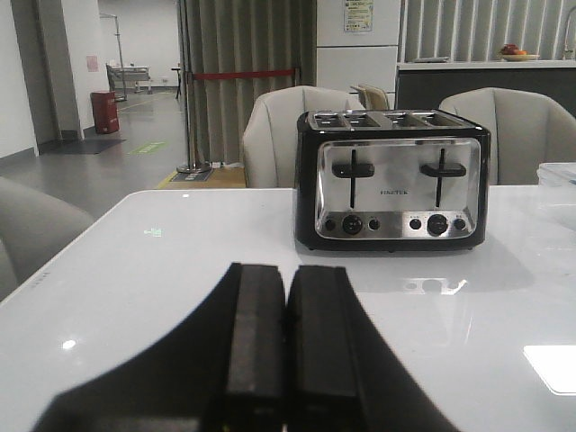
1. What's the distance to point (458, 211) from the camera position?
I'd estimate 60.1 centimetres.
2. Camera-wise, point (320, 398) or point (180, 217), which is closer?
The closer one is point (320, 398).
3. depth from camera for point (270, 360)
I'd estimate 8.2 centimetres.
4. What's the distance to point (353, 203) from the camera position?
About 60.2 centimetres from the camera.
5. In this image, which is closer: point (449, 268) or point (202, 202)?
Going with point (449, 268).
